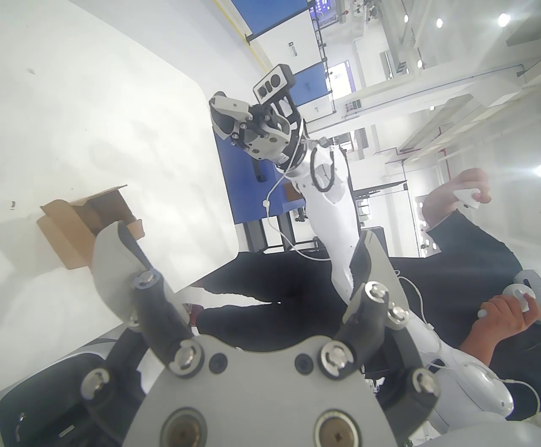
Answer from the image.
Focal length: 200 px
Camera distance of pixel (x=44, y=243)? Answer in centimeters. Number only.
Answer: 25.5
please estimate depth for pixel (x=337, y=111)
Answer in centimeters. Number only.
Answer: 548.9
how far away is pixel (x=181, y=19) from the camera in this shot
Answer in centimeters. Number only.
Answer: 177.0
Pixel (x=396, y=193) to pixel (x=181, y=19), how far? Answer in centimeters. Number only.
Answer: 574.4
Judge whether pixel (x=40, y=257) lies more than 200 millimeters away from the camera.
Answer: yes
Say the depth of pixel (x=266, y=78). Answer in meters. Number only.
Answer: 0.323
